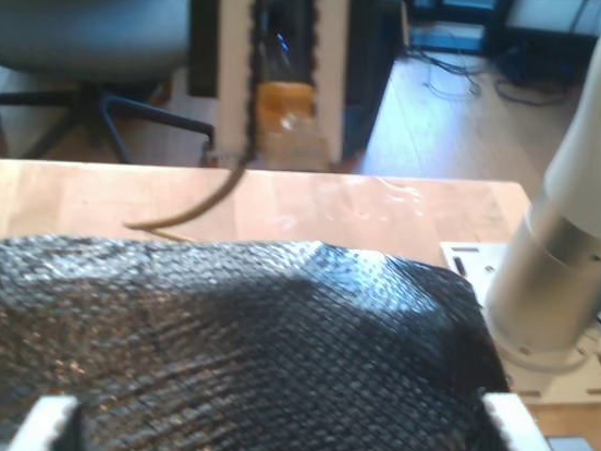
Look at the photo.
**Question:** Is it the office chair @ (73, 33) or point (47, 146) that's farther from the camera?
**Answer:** Point (47, 146), by depth.

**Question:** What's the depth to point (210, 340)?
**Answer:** I'd say 0.464 m.

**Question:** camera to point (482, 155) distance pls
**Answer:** 2.032 m, roughly.

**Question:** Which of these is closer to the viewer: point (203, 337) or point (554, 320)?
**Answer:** Should be point (203, 337).

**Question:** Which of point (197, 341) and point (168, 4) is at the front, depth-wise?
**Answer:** Pretty sure it's point (197, 341).

